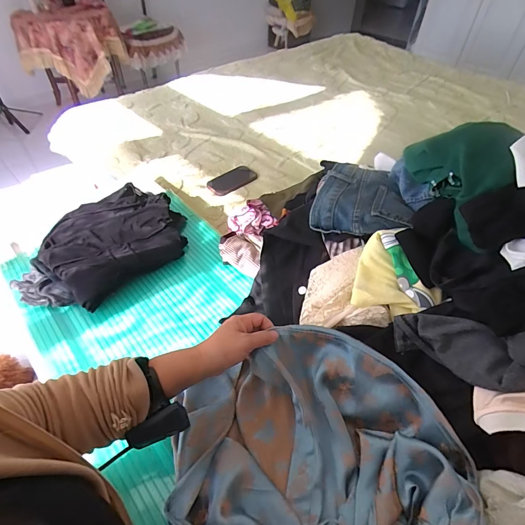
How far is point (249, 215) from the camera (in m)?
0.834
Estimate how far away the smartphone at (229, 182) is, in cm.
99.8
